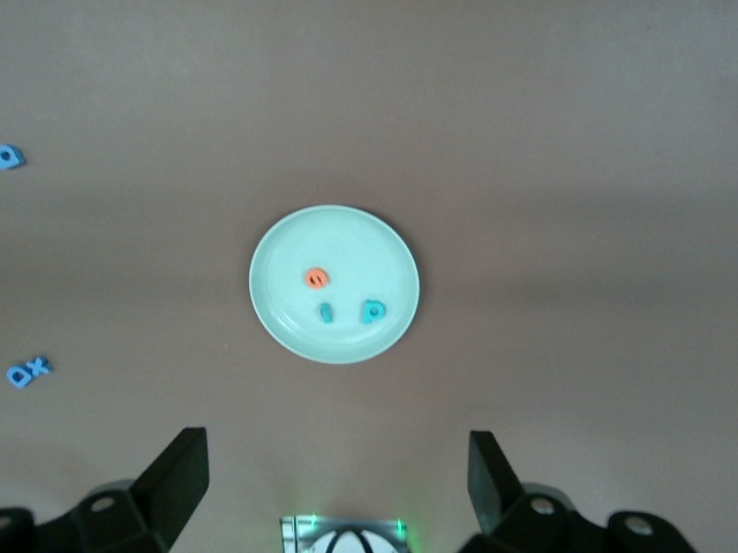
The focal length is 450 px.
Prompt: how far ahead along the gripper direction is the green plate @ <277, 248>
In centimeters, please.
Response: 36.6

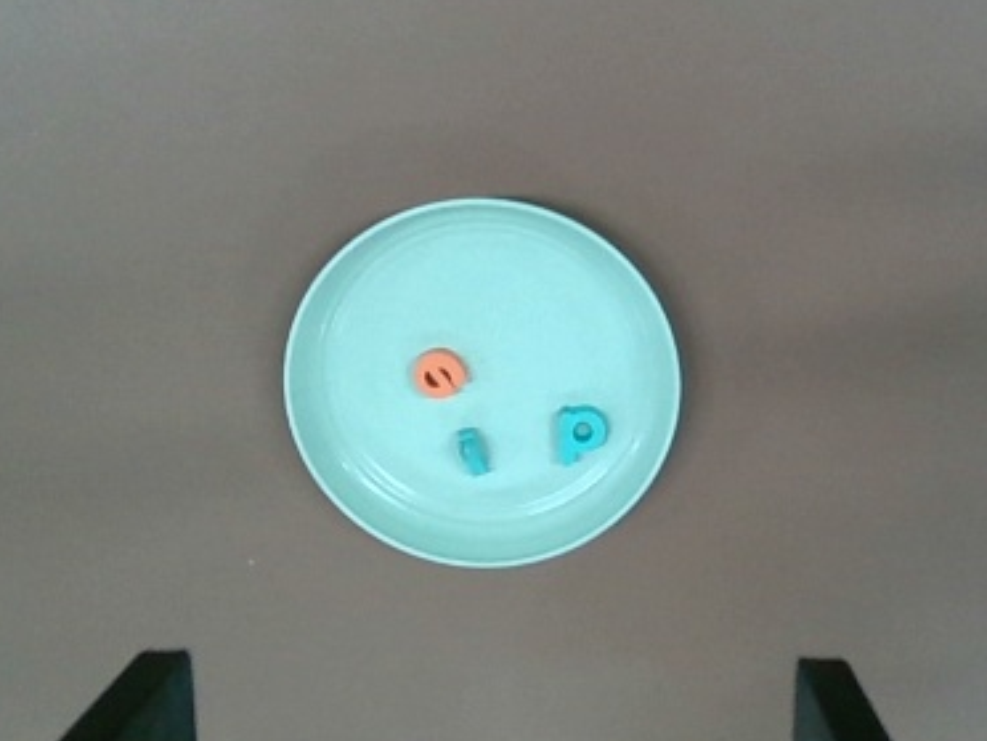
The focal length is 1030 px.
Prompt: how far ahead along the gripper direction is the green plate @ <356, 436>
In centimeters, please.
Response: 37.4

